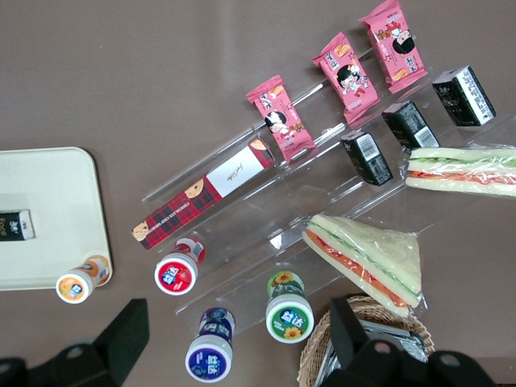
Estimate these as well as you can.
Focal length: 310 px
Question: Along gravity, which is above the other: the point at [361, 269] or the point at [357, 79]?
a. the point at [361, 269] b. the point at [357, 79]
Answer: a

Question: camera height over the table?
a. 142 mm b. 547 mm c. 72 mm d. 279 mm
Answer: b

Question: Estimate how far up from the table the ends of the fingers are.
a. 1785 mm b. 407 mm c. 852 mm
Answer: b

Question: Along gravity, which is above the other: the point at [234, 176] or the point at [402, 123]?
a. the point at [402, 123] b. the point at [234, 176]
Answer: a

